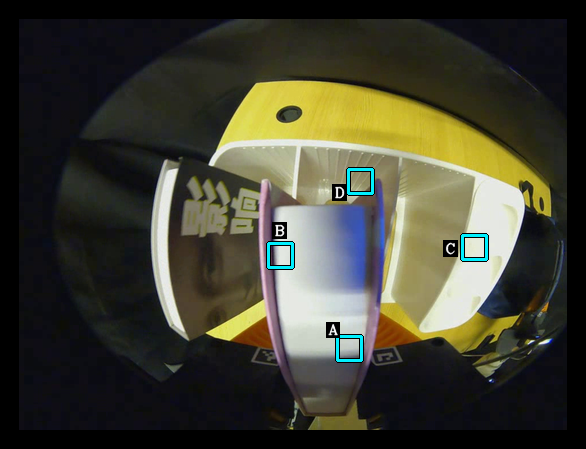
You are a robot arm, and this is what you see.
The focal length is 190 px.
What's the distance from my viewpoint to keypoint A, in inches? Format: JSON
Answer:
{"estimate_in": 2.4}
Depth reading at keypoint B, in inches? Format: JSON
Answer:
{"estimate_in": 2.7}
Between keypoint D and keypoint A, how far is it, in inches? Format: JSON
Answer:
{"estimate_in": 8.6}
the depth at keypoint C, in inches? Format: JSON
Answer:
{"estimate_in": 4.7}
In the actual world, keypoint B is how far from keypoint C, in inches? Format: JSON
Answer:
{"estimate_in": 8.0}
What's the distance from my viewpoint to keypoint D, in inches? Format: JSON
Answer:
{"estimate_in": 8.8}
